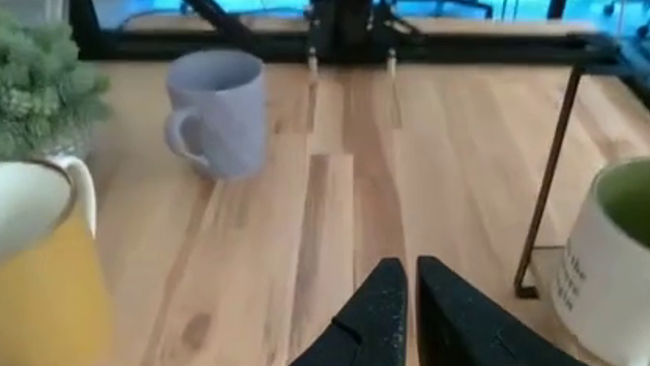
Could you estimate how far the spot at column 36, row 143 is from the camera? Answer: About 45.1 cm.
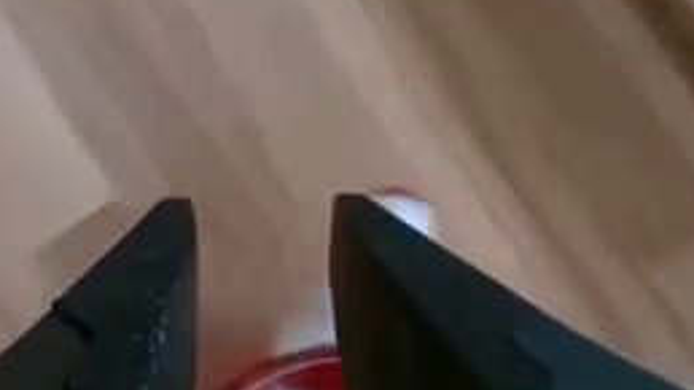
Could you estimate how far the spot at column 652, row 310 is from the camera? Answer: About 30.5 cm.
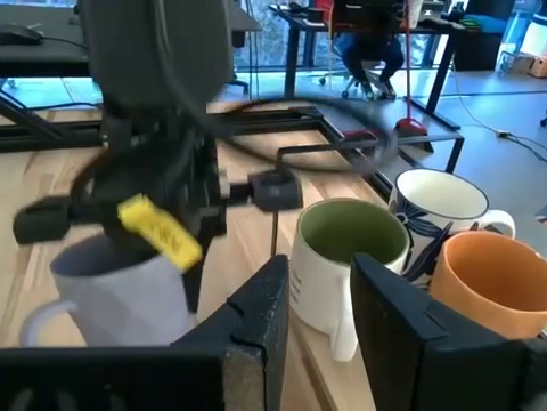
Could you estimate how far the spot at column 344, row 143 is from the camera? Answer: About 70.5 cm.
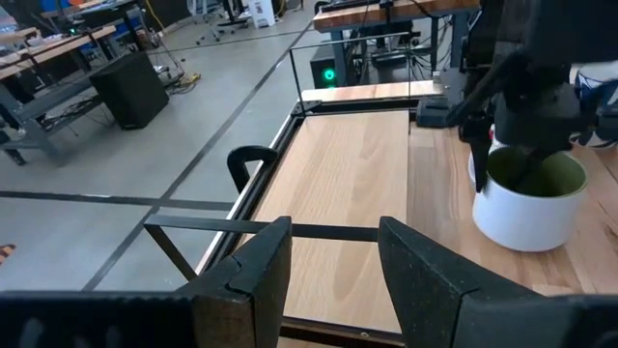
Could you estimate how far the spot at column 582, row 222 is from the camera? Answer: About 36.9 cm.
